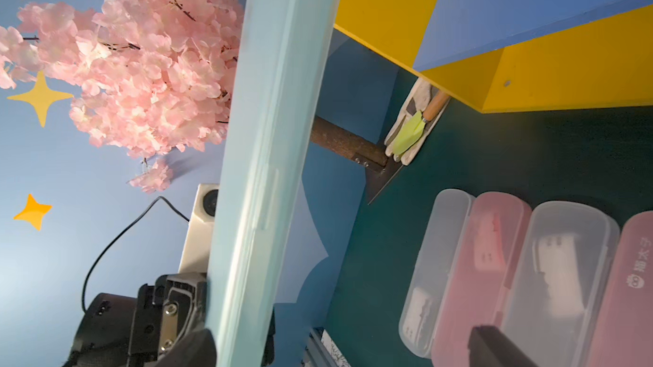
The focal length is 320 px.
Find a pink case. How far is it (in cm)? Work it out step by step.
Location: (485, 263)
Endpoints: (448, 284), (505, 300)
Apparent size = √((505 - 448)² + (300 - 284)²) = 59 px
Actual size ≈ 7.3 cm
Distance from the camera = focal length · actual size / apparent size = 320 · 7.3 / 59 = 39.6 cm
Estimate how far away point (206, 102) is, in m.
0.498
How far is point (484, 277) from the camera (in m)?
0.367
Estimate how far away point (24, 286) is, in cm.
60.7
